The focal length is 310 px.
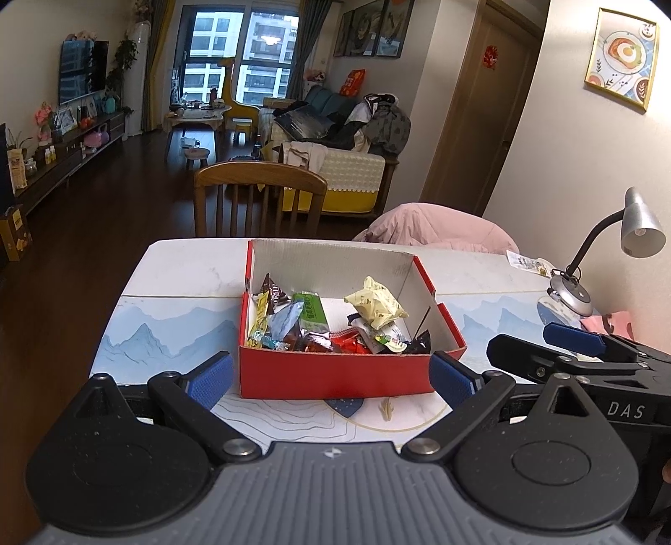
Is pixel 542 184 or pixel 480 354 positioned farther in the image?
pixel 542 184

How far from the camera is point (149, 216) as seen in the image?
2025mm

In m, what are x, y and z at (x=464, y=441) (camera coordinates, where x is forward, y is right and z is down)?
(0.062, 0.031, 0.038)

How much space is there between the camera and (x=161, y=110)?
3737 millimetres

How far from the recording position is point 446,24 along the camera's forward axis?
1535mm

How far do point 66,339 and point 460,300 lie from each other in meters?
1.629

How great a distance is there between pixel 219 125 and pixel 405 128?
2.116 m

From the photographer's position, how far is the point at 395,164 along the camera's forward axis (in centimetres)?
214.1

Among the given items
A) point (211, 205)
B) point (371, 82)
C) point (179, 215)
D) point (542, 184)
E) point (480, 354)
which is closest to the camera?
point (480, 354)

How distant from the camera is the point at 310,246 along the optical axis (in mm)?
497

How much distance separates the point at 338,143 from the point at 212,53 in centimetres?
350.7

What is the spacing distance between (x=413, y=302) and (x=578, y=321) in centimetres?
58.9

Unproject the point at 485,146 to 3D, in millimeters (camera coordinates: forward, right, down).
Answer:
(2306, 1328, -1147)

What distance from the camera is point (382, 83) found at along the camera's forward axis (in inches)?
91.98

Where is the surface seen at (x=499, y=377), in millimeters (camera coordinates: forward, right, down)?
(90, 56, 33)

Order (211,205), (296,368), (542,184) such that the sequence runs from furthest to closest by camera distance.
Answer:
(211,205) → (542,184) → (296,368)

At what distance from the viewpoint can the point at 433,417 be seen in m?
0.405

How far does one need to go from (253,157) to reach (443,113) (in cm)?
185.8

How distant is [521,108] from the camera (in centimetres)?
207.7

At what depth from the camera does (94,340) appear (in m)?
1.141

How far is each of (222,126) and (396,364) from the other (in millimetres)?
4521

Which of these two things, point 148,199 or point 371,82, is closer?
point 148,199
